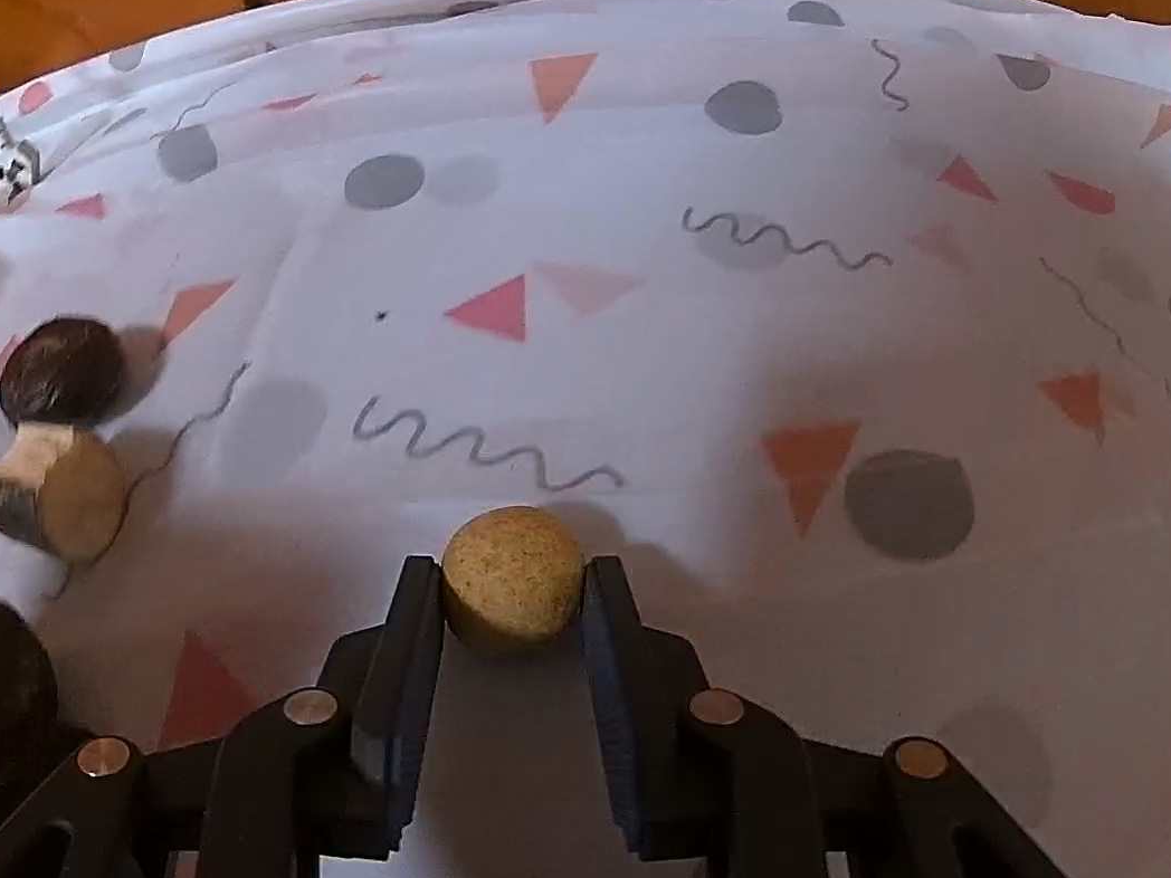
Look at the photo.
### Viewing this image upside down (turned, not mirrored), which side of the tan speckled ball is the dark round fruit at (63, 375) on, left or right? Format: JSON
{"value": "right"}

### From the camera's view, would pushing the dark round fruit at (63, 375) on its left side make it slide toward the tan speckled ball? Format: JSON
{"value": "yes"}

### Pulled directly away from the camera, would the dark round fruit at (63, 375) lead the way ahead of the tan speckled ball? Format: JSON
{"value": "yes"}

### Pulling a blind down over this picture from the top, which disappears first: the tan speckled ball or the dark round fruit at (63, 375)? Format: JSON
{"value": "the dark round fruit"}

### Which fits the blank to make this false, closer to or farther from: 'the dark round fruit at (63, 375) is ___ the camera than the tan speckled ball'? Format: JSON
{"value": "closer to"}

